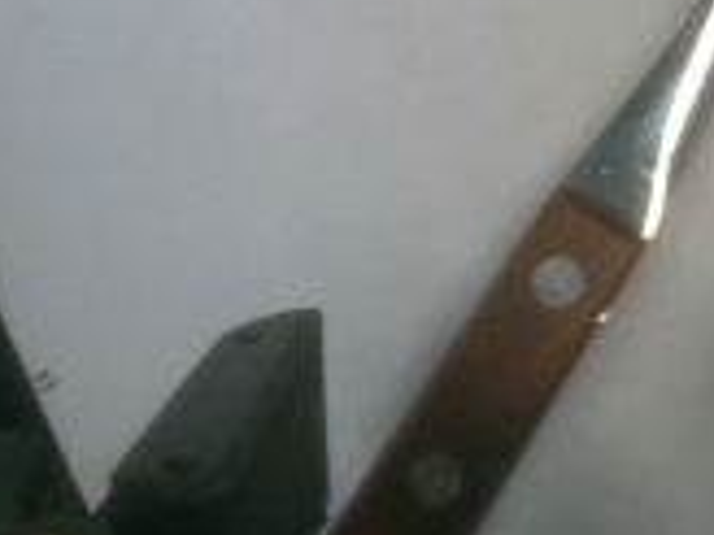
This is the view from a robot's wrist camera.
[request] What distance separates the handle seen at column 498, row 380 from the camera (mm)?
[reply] 107
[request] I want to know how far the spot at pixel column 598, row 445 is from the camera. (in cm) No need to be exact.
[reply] 11
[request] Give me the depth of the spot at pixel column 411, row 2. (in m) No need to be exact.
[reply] 0.13
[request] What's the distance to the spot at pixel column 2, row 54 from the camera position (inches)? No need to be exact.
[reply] 5
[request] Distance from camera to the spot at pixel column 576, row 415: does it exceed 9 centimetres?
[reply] yep
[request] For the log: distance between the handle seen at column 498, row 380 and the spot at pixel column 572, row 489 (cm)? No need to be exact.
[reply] 2
